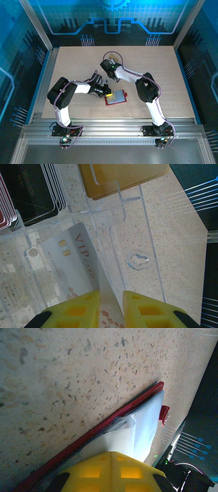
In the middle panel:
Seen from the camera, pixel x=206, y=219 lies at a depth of 50.0 centimeters.
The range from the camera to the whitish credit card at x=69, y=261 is 9.5 centimeters.
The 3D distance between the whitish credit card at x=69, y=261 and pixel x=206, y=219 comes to 57.6 centimeters.
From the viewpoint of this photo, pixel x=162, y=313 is 6.1 centimeters away.
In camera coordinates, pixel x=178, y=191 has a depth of 37.6 centimeters.
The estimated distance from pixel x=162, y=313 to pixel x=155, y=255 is 23.8 centimeters.
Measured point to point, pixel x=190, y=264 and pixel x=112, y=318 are 41.7 centimeters apart.
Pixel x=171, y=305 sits 6.7 centimeters from the camera.
